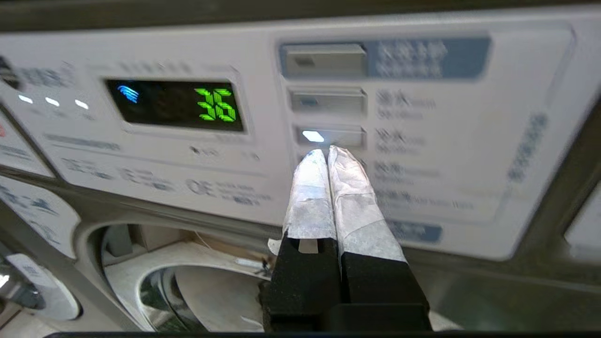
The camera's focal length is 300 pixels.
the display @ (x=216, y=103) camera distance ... 137 mm
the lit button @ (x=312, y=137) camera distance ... 131 mm
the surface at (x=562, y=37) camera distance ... 85 mm
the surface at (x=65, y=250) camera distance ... 370 mm
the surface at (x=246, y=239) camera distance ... 197 mm
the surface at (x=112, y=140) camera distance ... 178 mm
